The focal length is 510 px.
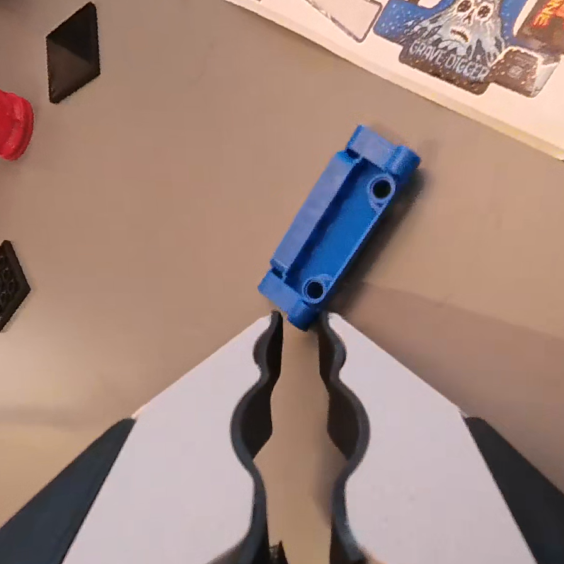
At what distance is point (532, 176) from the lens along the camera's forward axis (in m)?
0.13

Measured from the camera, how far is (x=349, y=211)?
15.1 centimetres

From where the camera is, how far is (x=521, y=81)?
136 mm

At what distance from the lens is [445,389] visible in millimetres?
129

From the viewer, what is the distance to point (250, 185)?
0.18 meters
